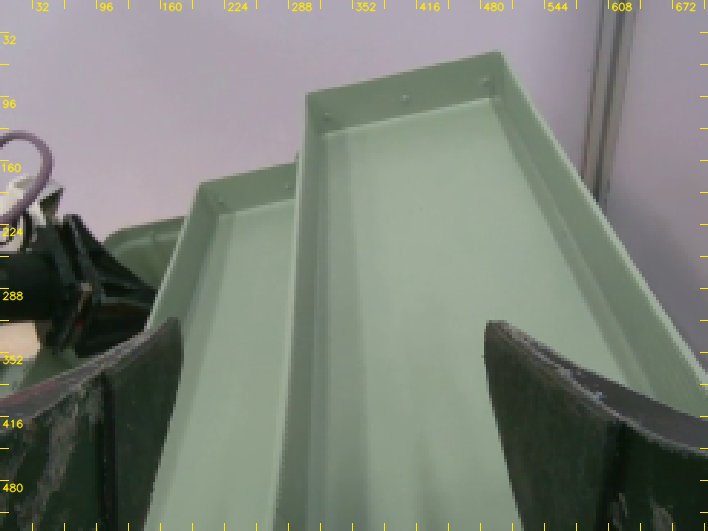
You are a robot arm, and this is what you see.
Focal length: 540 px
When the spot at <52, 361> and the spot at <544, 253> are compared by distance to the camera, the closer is the spot at <544, 253>.
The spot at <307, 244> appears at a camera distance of 33.4cm.
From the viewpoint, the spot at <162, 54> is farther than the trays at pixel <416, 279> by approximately 31.6cm.
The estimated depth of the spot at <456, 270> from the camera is 32.4cm.
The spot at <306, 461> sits 24.8cm from the camera.
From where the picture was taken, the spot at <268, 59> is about 64.9cm away.
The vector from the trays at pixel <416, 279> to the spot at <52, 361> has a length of 32.9cm.
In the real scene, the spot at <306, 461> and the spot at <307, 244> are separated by 13.5cm, point to point.
